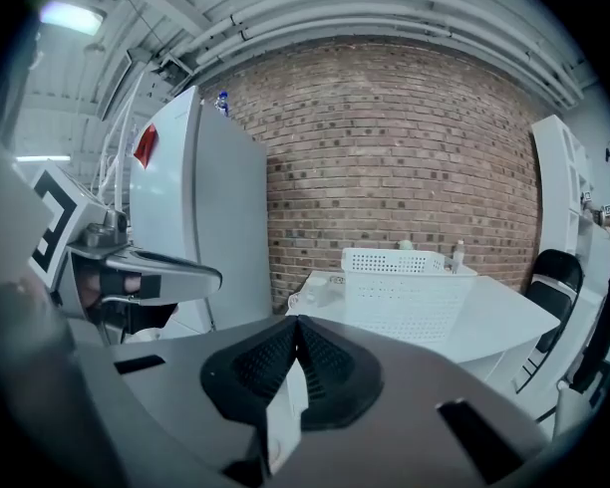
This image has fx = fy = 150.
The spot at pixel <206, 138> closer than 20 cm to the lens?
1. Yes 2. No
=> 2
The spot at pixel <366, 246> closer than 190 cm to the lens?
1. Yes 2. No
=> 1
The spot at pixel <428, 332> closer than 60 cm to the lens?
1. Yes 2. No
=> 1
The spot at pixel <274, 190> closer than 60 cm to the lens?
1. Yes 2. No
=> 2
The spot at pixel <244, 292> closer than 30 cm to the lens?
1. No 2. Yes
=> 1
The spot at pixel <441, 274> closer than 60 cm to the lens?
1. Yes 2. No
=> 1
